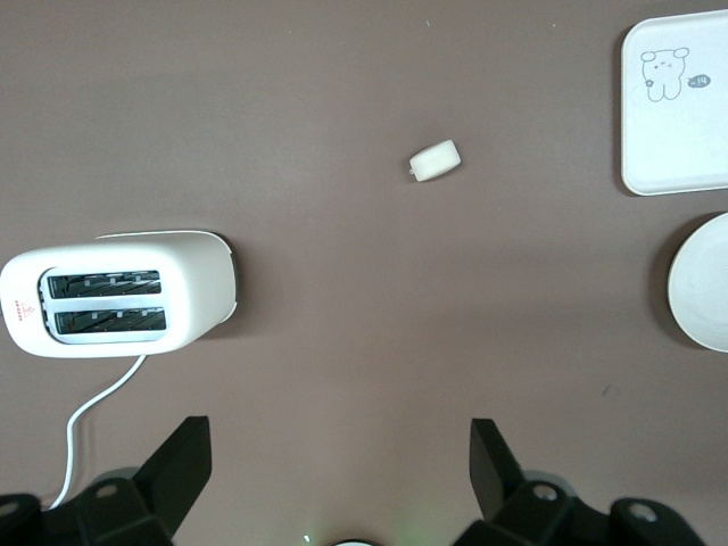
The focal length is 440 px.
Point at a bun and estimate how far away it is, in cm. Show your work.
Location: (435, 159)
Edges: (410, 173), (456, 150)
Size in the image = sqrt((456 - 410)^2 + (173 - 150)^2) = 51 px
True size: about 6.8 cm
Distance = focal length * true size / size in the image = 440 * 6.8 / 51 = 58.7 cm
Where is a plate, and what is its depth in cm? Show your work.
Location: (705, 286)
Edges: (697, 230), (697, 342)
Size in the image = 342 - 230 = 112 px
True size: about 15.7 cm
Distance = focal length * true size / size in the image = 440 * 15.7 / 112 = 61.7 cm
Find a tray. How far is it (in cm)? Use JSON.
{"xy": [677, 113], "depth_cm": 58.0}
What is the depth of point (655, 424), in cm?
65.7
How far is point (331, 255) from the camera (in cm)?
63.2
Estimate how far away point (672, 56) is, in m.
0.57
